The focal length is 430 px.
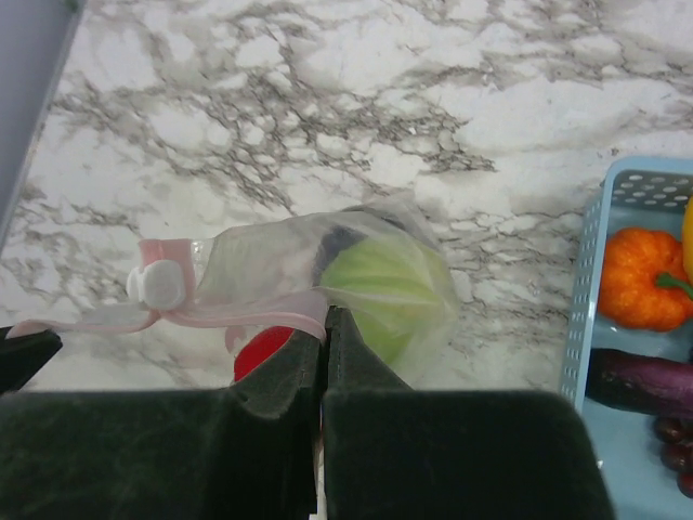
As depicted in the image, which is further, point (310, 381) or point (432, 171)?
point (432, 171)

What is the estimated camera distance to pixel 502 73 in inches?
16.24

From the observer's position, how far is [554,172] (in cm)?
39.1

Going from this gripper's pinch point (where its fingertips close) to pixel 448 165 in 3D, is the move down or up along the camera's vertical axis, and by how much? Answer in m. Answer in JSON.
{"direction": "up", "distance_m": 0.115}

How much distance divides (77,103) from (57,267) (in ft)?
0.68

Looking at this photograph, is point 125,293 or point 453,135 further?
point 125,293

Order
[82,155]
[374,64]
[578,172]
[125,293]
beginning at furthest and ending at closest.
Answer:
[82,155], [125,293], [374,64], [578,172]

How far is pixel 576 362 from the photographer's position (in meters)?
0.32

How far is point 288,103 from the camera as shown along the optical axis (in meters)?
0.46

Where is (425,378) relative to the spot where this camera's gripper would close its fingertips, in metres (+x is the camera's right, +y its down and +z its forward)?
(0.076, 0.088, 0.247)

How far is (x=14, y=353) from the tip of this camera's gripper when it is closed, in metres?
0.15

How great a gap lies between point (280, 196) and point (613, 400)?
350 millimetres

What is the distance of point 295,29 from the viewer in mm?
470

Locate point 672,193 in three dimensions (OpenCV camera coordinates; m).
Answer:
(0.250, -0.054, 0.324)

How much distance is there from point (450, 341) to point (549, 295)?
98mm

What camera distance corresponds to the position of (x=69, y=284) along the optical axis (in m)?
0.50

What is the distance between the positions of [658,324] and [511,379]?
0.12m

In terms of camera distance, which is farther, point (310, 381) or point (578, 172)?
point (578, 172)

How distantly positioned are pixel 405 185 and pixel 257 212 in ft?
0.52

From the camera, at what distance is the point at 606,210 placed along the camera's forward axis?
300mm

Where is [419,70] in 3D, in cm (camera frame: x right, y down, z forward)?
(7.1, -19.6, 43.2)

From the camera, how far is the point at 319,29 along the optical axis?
0.46 m

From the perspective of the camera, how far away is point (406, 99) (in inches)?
16.99

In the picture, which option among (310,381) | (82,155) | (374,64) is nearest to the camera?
(310,381)

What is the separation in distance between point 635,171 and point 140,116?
1.674ft

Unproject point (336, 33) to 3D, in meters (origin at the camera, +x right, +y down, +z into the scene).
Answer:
(-0.015, -0.250, 0.458)

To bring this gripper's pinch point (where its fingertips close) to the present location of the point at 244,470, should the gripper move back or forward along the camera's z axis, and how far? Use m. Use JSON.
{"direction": "back", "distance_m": 0.105}
